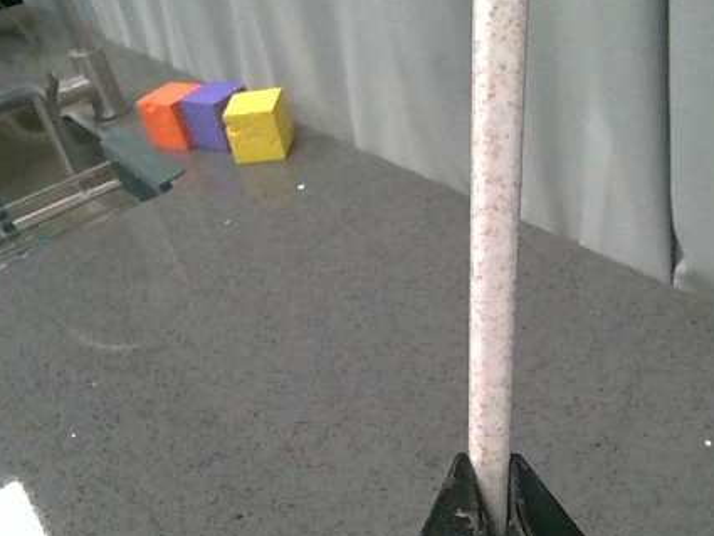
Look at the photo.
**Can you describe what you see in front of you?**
I see a speckled grey countertop with a pale grey curtain hanging behind it. Some coloured blocks sit near the curtain, close to a metal sink and tap at the left. A pale, speckled stick is upright in the foreground, held at the bottom by dark gripper fingers.

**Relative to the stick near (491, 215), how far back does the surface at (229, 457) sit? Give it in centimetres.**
35.9 cm.

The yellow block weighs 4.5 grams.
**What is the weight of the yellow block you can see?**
The yellow block weighs 4.5 grams.

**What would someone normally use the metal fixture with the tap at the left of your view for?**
A sink with a tap is normally used for washing things such as dishes or hands.

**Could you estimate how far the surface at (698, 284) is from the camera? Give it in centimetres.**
47.2 cm.

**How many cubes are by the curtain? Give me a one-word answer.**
Three

